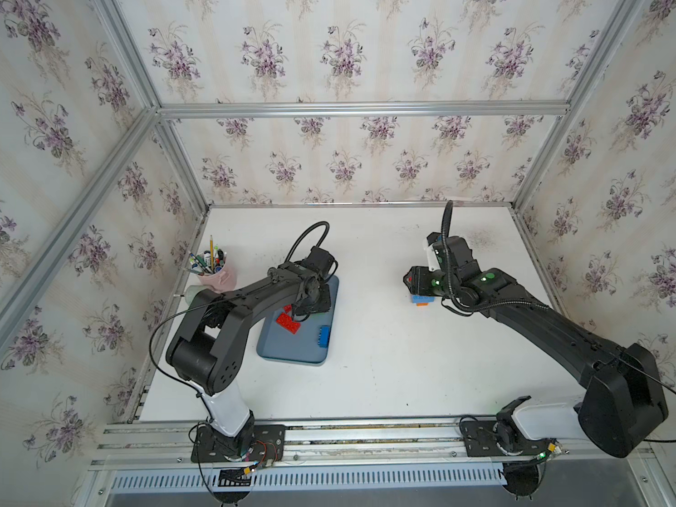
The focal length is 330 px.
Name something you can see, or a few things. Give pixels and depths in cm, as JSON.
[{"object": "aluminium base rail", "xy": [410, 459], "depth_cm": 73.4}, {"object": "pink pen holder cup", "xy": [215, 279], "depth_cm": 92.7}]
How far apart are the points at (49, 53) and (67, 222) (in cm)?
32.8
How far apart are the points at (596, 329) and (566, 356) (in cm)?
57.8
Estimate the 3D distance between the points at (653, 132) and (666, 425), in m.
0.636
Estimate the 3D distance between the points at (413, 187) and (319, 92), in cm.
49.2
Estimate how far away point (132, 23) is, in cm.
80.7
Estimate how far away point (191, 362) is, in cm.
47.4
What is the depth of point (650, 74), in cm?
74.7
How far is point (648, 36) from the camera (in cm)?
75.2
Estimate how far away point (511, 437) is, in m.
0.655
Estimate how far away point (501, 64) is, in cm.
91.2
